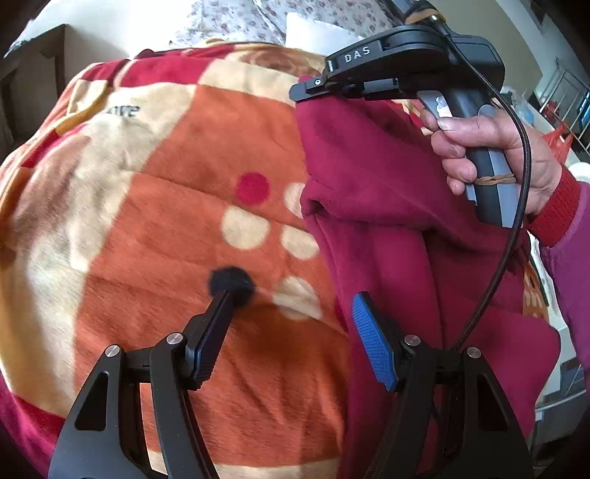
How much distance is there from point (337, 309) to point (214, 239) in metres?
0.089

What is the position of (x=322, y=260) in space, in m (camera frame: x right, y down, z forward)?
(0.021, 0.013, 0.153)

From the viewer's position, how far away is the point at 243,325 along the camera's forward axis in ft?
0.384

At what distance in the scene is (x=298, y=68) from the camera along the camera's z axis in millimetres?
287

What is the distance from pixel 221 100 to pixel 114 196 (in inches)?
5.64

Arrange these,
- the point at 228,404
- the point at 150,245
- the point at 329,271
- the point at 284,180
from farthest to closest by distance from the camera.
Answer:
the point at 284,180 → the point at 329,271 → the point at 150,245 → the point at 228,404

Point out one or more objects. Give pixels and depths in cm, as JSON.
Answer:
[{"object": "dark red fleece garment", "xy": [398, 228], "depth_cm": 15.0}]

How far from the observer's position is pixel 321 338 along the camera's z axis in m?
0.124

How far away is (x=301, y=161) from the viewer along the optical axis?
0.198m

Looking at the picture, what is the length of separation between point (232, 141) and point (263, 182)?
0.052 metres

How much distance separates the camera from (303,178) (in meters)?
0.191

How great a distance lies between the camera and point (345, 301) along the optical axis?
13.1 cm

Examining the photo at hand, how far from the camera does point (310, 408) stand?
4.01 inches

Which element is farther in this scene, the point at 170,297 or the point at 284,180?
the point at 284,180

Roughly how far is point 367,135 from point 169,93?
0.203 meters

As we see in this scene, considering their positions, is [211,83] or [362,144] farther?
[211,83]

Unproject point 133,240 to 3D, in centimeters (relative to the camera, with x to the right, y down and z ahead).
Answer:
(-9.7, -0.1, 11.5)

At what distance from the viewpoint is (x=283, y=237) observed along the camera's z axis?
0.155m
